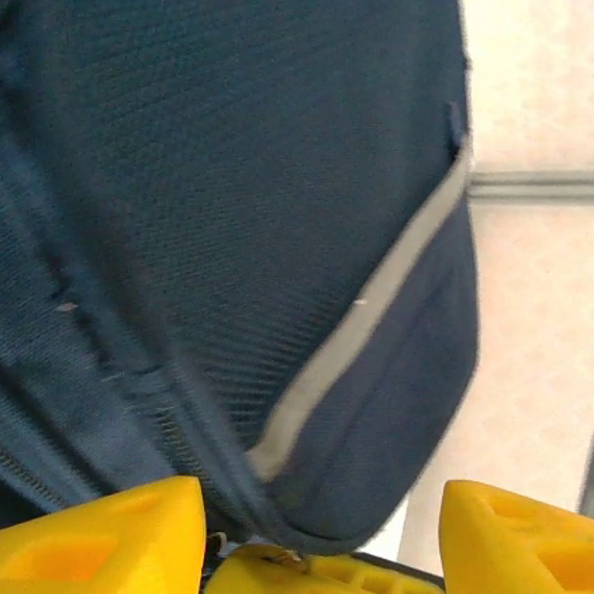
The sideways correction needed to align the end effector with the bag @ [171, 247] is 2.9 cm left.
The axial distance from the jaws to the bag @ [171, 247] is 3.0 cm.
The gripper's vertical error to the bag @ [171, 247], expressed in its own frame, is 3.6 cm up.
